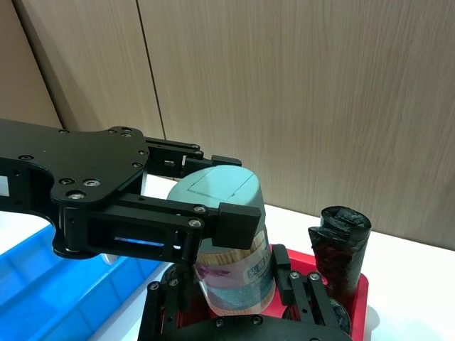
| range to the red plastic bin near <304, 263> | 0.349 metres |
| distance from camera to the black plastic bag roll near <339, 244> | 0.263 metres |
